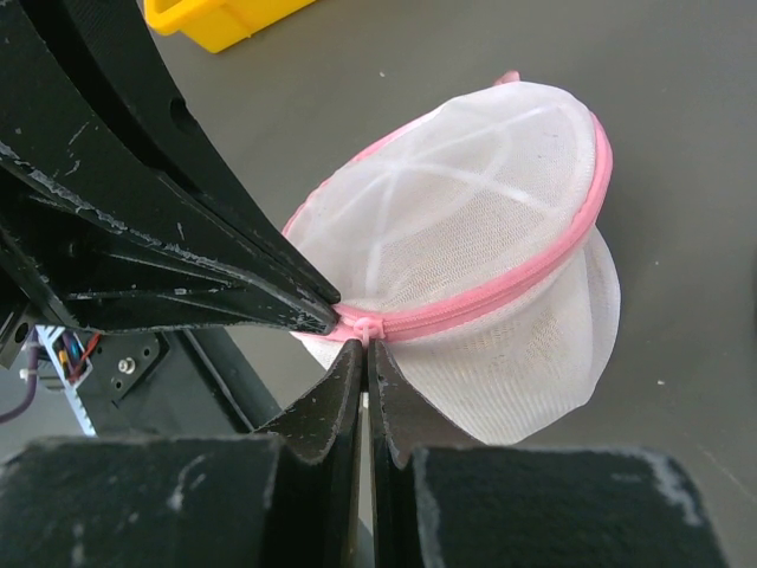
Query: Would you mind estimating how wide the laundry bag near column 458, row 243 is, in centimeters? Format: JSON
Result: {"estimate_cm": 11.3}
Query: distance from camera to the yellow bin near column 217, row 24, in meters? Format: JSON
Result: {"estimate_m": 0.376}
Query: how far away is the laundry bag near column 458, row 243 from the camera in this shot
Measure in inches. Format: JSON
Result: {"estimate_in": 6.1}
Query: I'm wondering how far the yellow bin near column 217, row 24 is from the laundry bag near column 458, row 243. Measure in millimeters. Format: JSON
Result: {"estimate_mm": 338}
